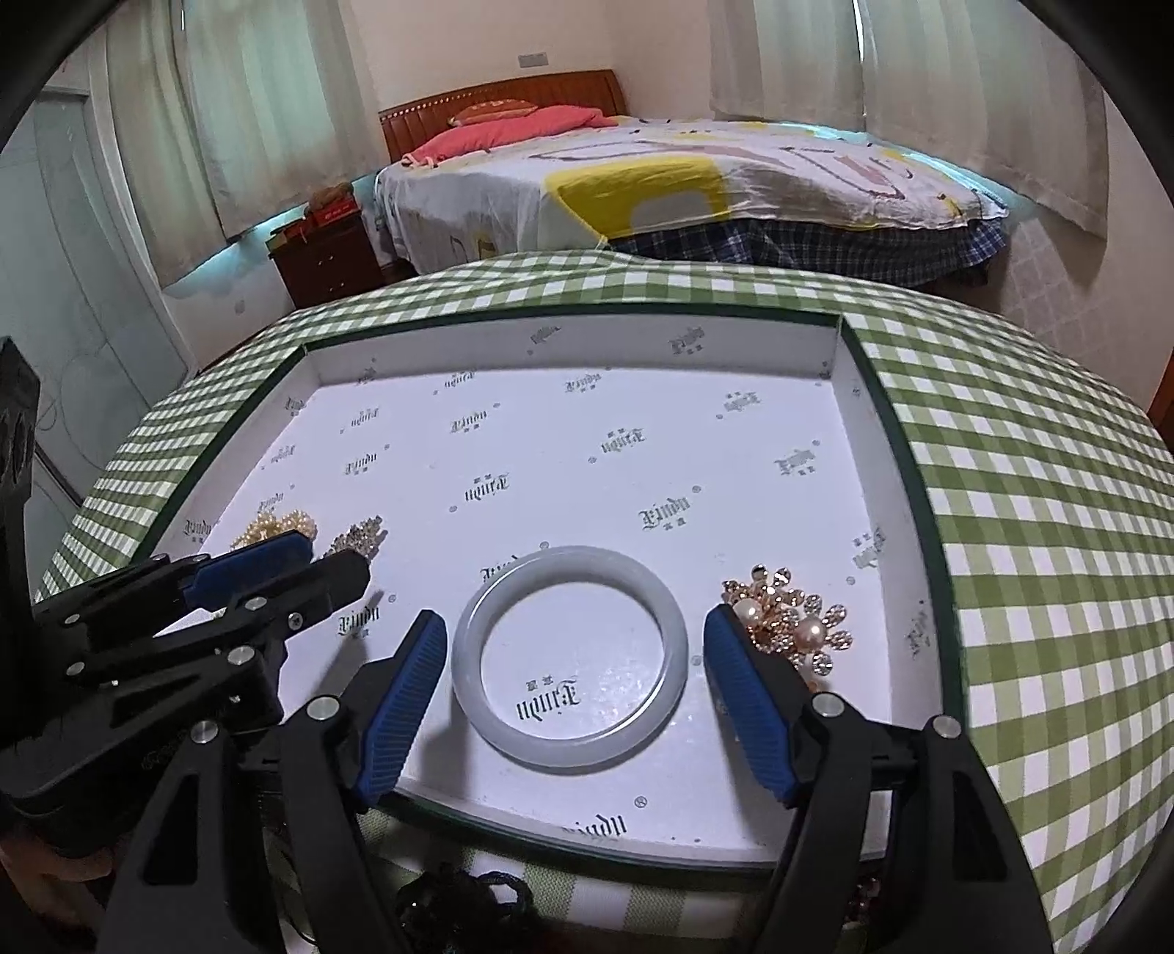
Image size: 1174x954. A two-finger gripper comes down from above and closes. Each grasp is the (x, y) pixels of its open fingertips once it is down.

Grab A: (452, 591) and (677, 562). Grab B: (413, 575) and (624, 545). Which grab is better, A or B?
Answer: A

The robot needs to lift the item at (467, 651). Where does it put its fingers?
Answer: [[443, 636], [713, 663]]

